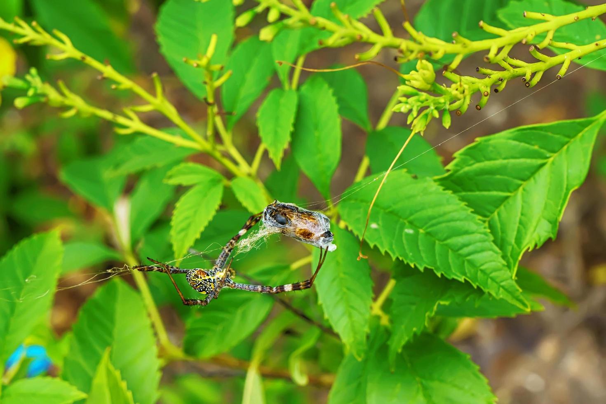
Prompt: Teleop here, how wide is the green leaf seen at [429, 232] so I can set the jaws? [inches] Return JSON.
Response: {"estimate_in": 0.9}

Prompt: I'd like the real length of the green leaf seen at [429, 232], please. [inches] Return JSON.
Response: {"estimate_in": 2.4}

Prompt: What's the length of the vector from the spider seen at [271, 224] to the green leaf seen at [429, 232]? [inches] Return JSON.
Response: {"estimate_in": 1.9}

